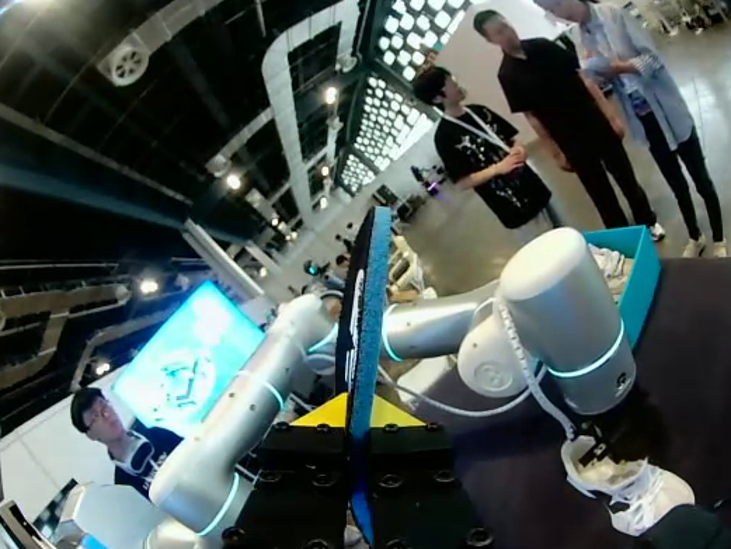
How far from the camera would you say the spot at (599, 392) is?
0.2 meters, roughly.

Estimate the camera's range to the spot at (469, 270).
Close to 3.4 meters.

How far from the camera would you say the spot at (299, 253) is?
Estimated at 7.2 meters.

